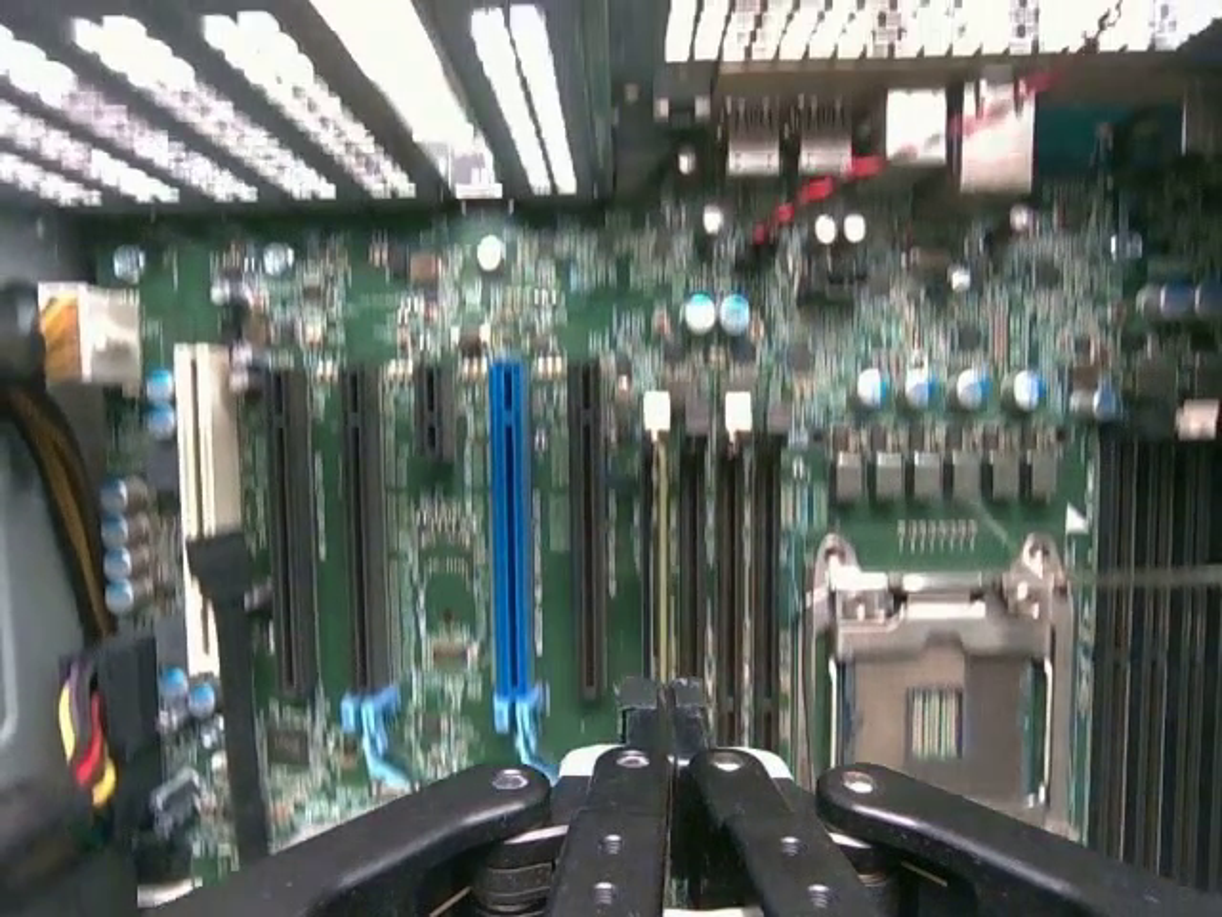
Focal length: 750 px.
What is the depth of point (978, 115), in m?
0.17
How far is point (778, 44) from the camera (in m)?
0.16
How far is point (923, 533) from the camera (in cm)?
20.6
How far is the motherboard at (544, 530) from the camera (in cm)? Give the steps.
Physical size ≈ 27.1 cm
Edges: (110, 553), (1096, 503)
Size in pixels = √((1096 − 110)² + (553 − 503)²) = 987 px
Depth = focal length × physical size / size in pixels = 750 × 27.1 / 987 = 20.6 cm
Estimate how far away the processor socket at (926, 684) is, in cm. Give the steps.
Physical size ≈ 6.9 cm
Edges: (827, 684), (1072, 684)
Size in pixels = 1072 − 827 = 245 px
Depth = focal length × physical size / size in pixels = 750 × 6.9 / 245 = 21.1 cm
